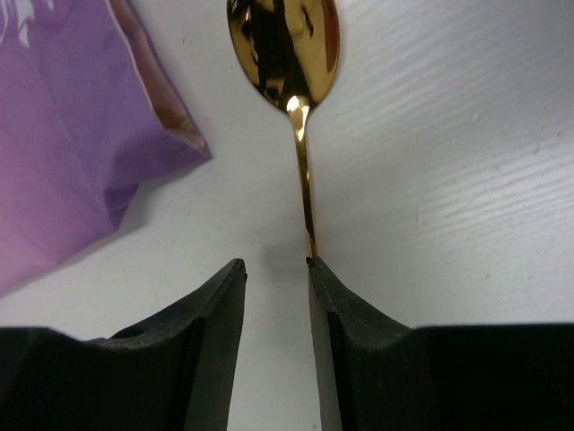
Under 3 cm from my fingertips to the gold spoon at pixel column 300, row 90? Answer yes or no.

no

